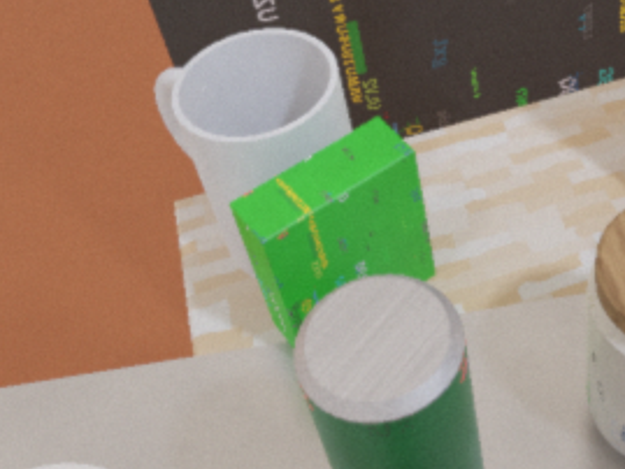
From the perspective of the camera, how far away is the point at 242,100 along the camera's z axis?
50.4 cm

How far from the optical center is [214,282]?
0.517 m

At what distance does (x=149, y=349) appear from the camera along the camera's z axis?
1477 millimetres

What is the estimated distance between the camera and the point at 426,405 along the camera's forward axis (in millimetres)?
300

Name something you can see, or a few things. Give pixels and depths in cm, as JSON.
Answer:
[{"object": "box", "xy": [335, 224], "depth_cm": 42.6}, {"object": "can", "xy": [396, 409], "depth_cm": 29.9}]

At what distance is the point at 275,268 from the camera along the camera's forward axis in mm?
422

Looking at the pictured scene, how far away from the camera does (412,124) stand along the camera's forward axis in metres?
0.921

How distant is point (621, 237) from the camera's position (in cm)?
36.3
